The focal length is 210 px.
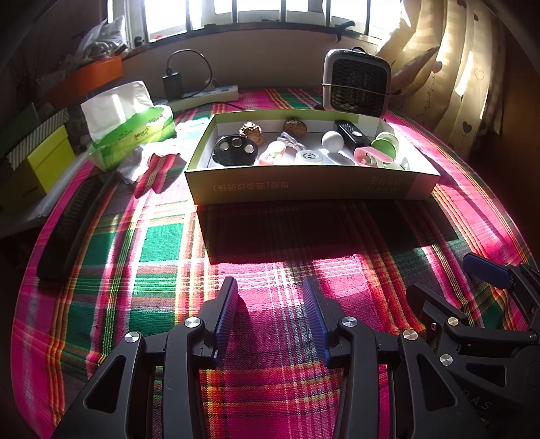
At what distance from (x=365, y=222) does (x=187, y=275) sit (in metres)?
0.145

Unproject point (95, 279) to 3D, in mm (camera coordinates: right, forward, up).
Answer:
(-147, 126, -42)

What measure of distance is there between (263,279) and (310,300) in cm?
4.0

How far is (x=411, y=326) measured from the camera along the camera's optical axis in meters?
0.103

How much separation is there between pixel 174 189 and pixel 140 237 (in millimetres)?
63

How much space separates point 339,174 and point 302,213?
4.3 cm

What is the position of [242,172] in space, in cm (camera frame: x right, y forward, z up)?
(-2.0, 14.7, 4.2)

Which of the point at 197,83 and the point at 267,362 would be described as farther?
the point at 197,83

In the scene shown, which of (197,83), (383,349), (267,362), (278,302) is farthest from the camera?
(197,83)

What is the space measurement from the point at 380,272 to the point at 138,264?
7.15 inches

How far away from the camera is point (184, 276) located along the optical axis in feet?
0.433

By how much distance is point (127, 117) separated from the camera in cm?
22.8

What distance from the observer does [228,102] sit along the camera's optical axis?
39.2cm

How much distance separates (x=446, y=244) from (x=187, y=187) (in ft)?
0.850

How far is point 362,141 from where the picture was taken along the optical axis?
0.692 feet

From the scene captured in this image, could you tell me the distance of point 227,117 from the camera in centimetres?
24.2

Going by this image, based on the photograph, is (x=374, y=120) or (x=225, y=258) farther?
(x=374, y=120)

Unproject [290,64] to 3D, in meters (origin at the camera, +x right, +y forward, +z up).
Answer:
(0.061, 0.470, 0.488)

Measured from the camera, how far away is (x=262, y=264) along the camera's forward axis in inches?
5.45

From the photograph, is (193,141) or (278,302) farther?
(193,141)

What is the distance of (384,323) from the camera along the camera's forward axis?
107 mm

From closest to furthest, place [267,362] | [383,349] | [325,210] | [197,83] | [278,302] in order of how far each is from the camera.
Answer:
[383,349]
[267,362]
[278,302]
[325,210]
[197,83]

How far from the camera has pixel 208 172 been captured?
145mm
